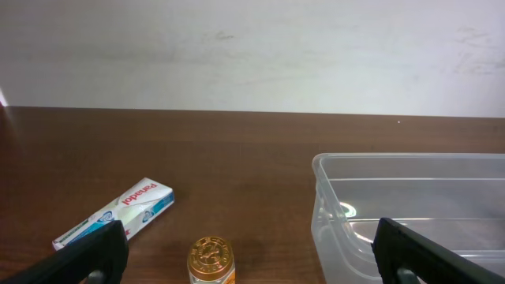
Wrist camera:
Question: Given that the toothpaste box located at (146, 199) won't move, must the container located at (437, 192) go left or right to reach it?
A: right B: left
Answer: B

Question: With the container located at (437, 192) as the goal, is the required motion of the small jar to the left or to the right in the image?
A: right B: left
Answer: A

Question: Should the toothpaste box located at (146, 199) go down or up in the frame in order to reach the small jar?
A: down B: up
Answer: A

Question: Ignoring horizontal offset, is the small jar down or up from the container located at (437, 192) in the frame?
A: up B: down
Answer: B

